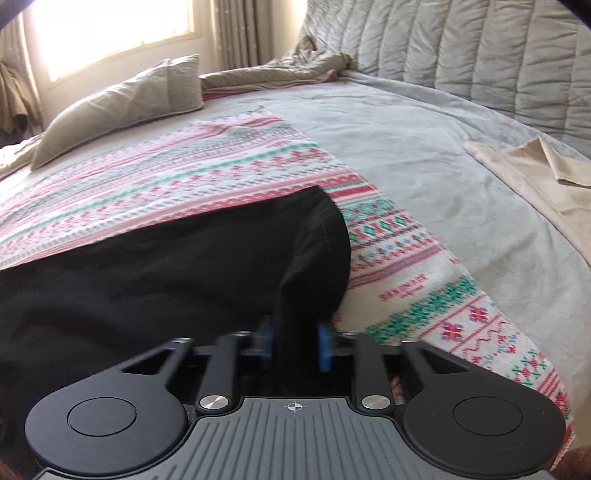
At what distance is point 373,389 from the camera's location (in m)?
0.061

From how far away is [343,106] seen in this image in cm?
59.6

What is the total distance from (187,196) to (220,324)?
0.647ft

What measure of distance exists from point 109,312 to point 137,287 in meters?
0.030

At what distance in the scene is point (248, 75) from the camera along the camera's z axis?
2.890ft

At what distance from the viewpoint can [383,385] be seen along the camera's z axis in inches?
2.45

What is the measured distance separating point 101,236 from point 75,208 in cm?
13.9

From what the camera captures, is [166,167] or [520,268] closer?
[520,268]

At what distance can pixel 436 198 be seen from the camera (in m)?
0.271

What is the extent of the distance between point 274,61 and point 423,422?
159.4 cm

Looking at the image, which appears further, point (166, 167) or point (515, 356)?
point (166, 167)

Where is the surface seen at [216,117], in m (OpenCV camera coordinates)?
(-0.190, -0.323, 0.571)

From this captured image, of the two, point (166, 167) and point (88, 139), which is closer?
point (166, 167)

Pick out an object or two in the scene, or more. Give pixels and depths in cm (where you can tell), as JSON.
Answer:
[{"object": "pants", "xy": [166, 273], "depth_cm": 19.1}, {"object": "beige cloth", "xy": [535, 177]}, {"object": "grey sheet", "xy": [424, 147], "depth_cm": 38.9}]

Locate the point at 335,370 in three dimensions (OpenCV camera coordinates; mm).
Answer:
(13, 39, 86)

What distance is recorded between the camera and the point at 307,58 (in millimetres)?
1083

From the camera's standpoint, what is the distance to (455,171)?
32.5cm

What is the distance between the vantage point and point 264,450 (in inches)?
1.67
